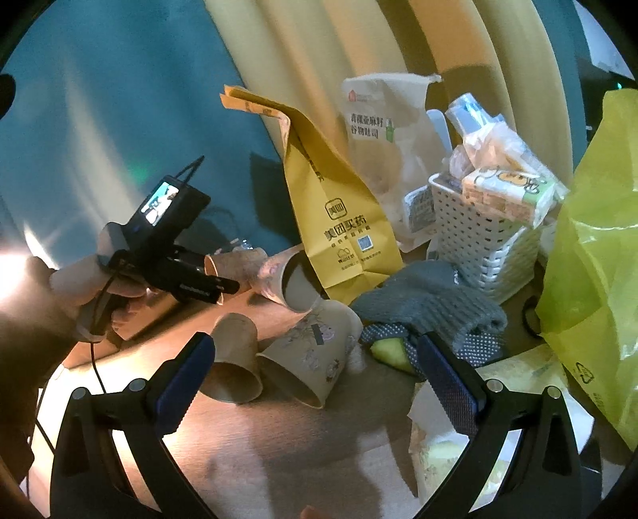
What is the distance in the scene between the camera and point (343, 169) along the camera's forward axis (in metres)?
0.202

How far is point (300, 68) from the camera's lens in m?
0.276

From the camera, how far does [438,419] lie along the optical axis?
10.5 cm

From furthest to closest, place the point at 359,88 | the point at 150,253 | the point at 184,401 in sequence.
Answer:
1. the point at 359,88
2. the point at 150,253
3. the point at 184,401

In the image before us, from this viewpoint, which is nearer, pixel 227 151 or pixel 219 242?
pixel 227 151

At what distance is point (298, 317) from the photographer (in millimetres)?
297

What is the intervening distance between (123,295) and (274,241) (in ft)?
0.940

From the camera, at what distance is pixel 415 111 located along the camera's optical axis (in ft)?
0.634

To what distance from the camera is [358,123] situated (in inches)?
10.59

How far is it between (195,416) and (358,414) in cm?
18.2

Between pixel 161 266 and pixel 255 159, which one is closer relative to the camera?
pixel 161 266

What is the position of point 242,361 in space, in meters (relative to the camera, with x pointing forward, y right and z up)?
(0.204, -0.067, -0.089)

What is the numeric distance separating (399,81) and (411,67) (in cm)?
19.5

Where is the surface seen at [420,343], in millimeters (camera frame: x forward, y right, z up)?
(104, 49, -38)

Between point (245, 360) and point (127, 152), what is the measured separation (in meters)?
0.366

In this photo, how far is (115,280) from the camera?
17.9 centimetres

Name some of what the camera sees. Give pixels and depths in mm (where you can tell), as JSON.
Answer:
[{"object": "plain brown cup", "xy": [235, 363], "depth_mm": 198}, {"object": "green plastic bag", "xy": [589, 255]}, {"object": "white basket", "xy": [478, 239], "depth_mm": 170}, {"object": "held cup", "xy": [235, 262], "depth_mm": 342}, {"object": "floral cup", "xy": [311, 359], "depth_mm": 172}, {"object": "wooden table", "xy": [278, 439], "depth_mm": 178}]

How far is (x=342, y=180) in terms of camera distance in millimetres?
211
